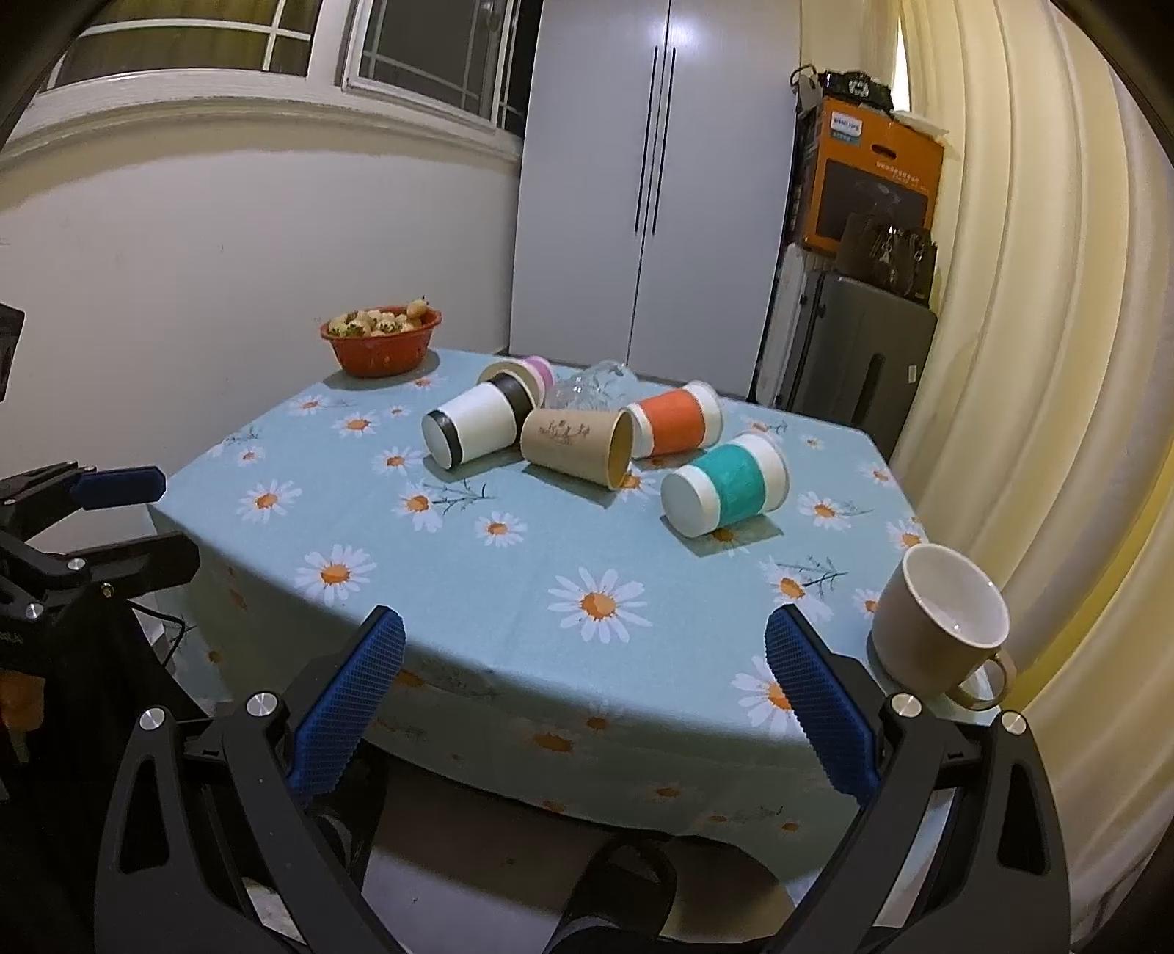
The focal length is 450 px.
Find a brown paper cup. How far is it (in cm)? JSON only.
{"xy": [588, 445], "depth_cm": 36.9}
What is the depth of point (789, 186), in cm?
122.5
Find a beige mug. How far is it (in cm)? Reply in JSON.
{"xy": [915, 647], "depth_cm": 20.9}
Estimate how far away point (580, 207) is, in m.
1.467
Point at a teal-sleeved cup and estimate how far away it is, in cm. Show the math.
Position in the image: (735, 481)
Edges: (712, 449), (737, 522)
Size in the image = √((737 − 712)² + (522 − 449)²) = 77 px
Real size ≈ 6.1 cm
Depth = focal length × real size ÷ size in the image = 450 × 6.1 ÷ 77 = 35.6 cm
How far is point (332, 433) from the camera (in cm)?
44.5
